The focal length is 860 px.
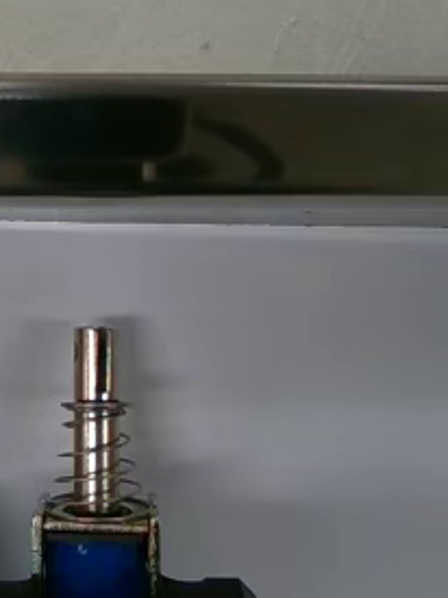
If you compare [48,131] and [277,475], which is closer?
[48,131]

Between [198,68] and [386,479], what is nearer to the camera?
[198,68]

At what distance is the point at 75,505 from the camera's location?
0.349 ft

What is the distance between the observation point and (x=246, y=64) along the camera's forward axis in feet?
0.37

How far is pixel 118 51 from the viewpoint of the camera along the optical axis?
10.9cm

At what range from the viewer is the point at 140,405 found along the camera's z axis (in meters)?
0.12

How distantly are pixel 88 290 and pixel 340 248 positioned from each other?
3.5 cm

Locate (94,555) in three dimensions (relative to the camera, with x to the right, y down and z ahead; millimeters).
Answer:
(-15, 30, 103)

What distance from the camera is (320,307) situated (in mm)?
124

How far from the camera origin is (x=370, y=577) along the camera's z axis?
13.7 centimetres

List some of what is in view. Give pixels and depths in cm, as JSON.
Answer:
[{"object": "white liner", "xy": [338, 401], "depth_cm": 12.8}]

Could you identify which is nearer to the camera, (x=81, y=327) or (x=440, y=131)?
(x=440, y=131)

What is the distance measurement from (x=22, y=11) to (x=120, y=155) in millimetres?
35

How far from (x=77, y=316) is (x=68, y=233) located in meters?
0.01

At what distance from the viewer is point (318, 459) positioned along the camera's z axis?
130mm

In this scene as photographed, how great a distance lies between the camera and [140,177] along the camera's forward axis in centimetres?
8.5

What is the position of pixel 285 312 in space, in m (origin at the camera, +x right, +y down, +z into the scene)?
(0.008, 0.002, 0.123)

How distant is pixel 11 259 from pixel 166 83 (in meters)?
0.04
